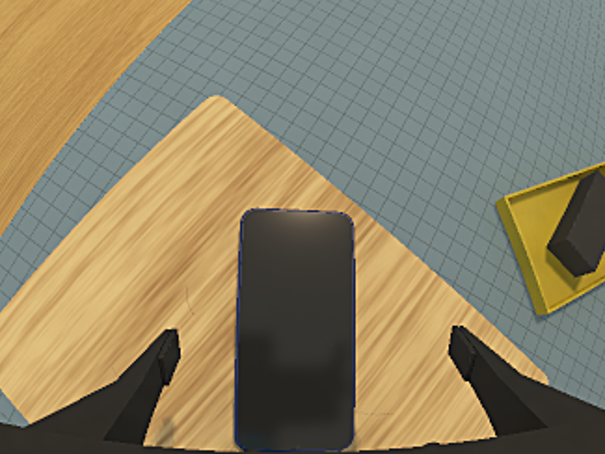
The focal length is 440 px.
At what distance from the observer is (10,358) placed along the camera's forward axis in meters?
0.229

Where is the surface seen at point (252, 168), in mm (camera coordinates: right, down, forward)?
(-33, -39, 284)

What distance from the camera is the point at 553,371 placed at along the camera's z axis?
0.897ft

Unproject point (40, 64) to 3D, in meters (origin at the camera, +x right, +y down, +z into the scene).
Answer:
(-0.760, -0.481, 1.054)

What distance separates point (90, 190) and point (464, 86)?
0.295 meters

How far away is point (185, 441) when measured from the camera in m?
0.232

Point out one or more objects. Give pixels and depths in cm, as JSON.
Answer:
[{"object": "tray", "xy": [540, 229], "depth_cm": 29.9}, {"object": "phone", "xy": [295, 332], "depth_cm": 25.1}, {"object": "box", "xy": [587, 226], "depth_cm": 27.7}]

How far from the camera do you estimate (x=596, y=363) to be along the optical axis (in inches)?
11.00

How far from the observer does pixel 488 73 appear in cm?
33.8

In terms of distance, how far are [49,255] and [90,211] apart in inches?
1.59

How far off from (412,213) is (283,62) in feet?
0.478

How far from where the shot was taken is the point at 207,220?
27.1 cm

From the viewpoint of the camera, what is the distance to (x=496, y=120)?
32.5 centimetres

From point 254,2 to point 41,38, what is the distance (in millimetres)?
1132

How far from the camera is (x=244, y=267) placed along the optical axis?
257 mm
